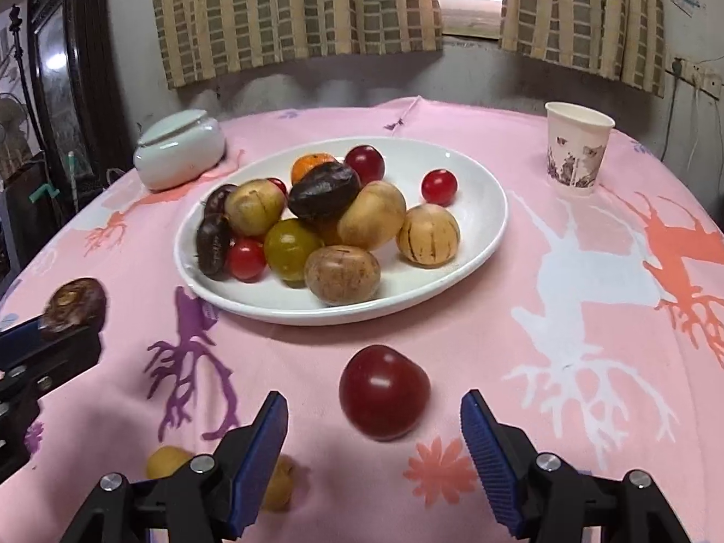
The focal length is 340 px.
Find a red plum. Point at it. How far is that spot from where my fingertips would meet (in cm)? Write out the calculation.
Where the fingertips would meet: at (379, 404), depth: about 12.9 cm
Red plum: at (384, 390), depth: about 13.1 cm
Forward = object depth - fingertip depth = 13.1 - 12.9 = 0.2 cm
Right of the fingertips: about 0.2 cm
Down from the fingertips: about -0.5 cm
Total distance = sqrt(forward^2 + right^2 + down^2) = sqrt(0.2^2 + 0.2^2 + (-0.5)^2) = 0.6 cm
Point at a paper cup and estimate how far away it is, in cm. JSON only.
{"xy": [578, 148], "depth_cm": 24.2}
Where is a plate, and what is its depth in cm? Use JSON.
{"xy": [481, 255], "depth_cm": 17.5}
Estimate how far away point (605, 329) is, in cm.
17.1
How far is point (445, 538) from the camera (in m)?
0.113
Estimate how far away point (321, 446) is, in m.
0.147
